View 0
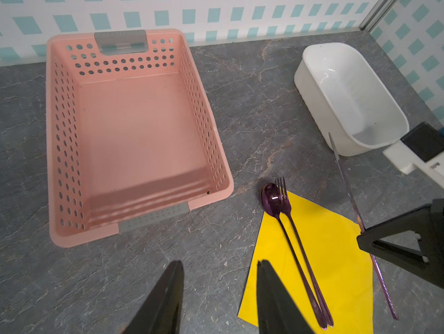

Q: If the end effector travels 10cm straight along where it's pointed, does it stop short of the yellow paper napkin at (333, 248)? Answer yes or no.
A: yes
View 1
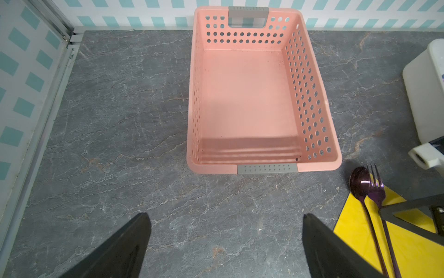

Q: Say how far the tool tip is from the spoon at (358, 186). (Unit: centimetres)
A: roughly 29.1cm
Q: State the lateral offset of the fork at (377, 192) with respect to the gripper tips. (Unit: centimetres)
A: right: 26.9cm
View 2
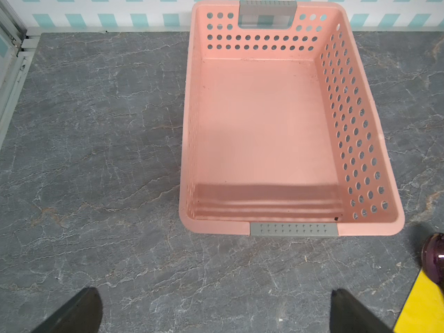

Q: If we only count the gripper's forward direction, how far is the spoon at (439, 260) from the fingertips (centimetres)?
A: roughly 12.8cm
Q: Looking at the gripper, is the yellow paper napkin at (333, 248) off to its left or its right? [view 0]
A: right
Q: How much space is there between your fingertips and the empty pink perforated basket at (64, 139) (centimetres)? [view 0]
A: roughly 29.3cm
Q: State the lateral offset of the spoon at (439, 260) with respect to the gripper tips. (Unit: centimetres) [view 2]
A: right: 25.8cm
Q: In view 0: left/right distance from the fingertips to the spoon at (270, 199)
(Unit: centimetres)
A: right: 8.8cm
